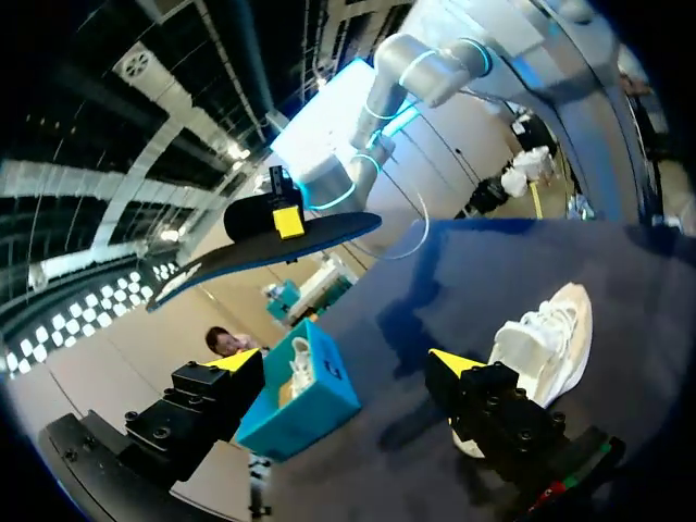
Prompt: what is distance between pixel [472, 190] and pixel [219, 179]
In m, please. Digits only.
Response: 6.03

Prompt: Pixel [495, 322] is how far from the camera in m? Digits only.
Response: 0.37

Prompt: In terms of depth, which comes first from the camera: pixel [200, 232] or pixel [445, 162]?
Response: pixel [445, 162]

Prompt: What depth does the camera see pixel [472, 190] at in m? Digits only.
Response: 2.22

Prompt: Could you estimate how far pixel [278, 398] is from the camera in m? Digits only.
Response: 0.71

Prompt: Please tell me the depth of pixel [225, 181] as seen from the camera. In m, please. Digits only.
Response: 5.39

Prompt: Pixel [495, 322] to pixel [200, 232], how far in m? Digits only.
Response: 7.05

